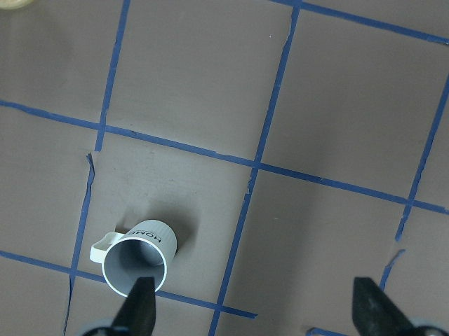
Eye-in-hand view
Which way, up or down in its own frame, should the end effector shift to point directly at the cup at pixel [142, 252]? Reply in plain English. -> In the end effector's frame, pointing straight at the cup at pixel [142, 252] requires the gripper to move down.
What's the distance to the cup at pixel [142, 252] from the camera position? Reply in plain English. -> Along the camera's viewing axis, the cup at pixel [142, 252] is 51.9 centimetres out.
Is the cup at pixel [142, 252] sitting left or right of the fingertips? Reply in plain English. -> For alignment with the cup at pixel [142, 252], the direction of travel is left.
